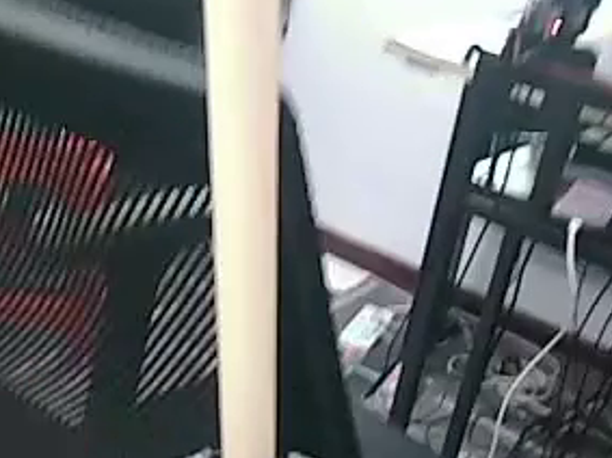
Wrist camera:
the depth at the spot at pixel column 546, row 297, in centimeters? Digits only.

126.0

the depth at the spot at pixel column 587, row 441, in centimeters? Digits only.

130.2

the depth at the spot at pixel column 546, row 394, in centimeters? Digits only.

130.5

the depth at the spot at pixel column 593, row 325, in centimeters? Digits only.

123.8

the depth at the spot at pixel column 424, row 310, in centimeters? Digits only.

128.3

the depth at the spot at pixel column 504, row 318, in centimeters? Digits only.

125.7

